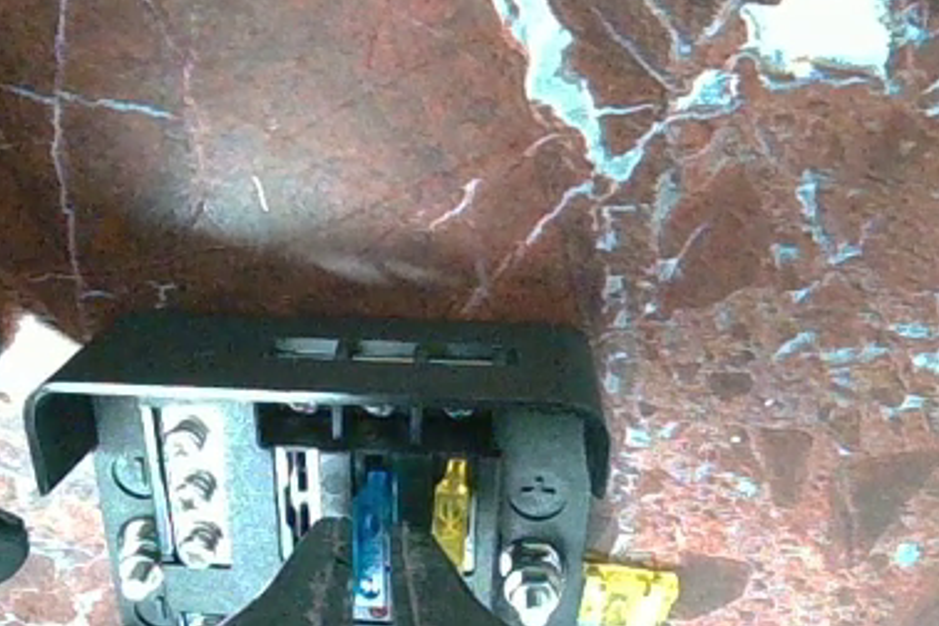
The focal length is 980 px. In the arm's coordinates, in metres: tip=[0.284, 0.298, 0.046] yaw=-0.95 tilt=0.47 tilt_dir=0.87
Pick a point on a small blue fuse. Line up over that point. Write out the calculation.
Small blue fuse: at (373, 500)
Going straight down, the gripper lands at: (351, 509)
Gap right in the picture ≈ 0.004 m
Gap up in the picture ≈ 0.002 m
Picture right, in the arm's axes = (cos(yaw), sin(yaw)) = (cos(-0.95), sin(-0.95)) = (0.582, -0.813)
Picture up, in the arm's axes = (-sin(yaw), cos(yaw)) = (0.813, 0.582)
Move = gap right · picture right + gap up · picture up = 0.004 · (0.582, -0.813) + 0.002 · (0.813, 0.582) = (0.004, -0.002) m
Target = tip + move = (0.284, 0.298) + (0.004, -0.002) = (0.288, 0.296) m
Length of the move = √(0.004² + (-0.002)²) = 0.004 m
Lined up to begin with (within 0.02 m)? 0.004 < 0.02, so yes
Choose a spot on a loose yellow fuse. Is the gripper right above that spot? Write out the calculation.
Loose yellow fuse: at (627, 602)
Going straight down, the gripper lands at: (351, 509)
Gap right in the picture ≈ 0.049 m
Gap up in the picture ≈ -0.031 m
Picture right, in the arm's axes = (cos(yaw), sin(yaw)) = (cos(-0.95), sin(-0.95)) = (0.582, -0.813)
Picture up, in the arm's axes = (-sin(yaw), cos(yaw)) = (0.813, 0.582)
Move = gap right · picture right + gap up · picture up = 0.049 · (0.582, -0.813) + (-0.031) · (0.813, 0.582) = (0.003, -0.058) m
Target = tip + move = (0.284, 0.298) + (0.003, -0.058) = (0.287, 0.240) m
Length of the move = √(0.003² + (-0.058)²) = 0.058 m
Lined up (within 0.02 m)? 0.058 ≥ 0.02, so no
